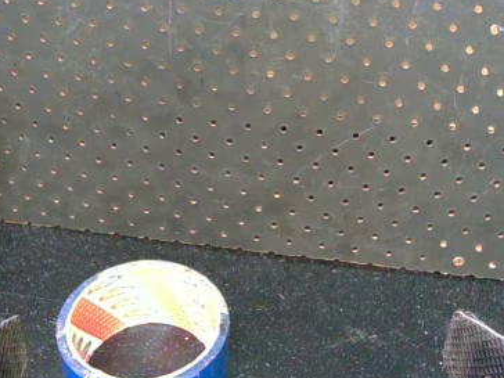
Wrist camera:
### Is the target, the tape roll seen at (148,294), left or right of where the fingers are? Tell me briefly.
Left, judging by the image.

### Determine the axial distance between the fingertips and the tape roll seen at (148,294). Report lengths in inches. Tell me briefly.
Around 5.6 inches to go.

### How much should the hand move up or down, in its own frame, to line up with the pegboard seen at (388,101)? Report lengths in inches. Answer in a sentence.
The gripper's vertical error to the pegboard seen at (388,101), expressed in its own frame, is 1.0 inches down.

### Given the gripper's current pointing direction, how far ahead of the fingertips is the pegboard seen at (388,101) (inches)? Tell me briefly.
The pegboard seen at (388,101): 9.1 inches.

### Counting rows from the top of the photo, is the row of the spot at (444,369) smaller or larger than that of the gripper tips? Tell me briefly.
The row number is larger for the spot at (444,369).

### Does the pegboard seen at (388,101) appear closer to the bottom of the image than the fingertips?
No.

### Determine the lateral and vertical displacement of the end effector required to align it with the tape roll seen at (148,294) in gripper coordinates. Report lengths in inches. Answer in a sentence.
It's 2.3 inches left and 4.8 inches down in the gripper's frame.

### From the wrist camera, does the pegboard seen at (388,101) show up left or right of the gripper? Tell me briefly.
Going by the photo, right.

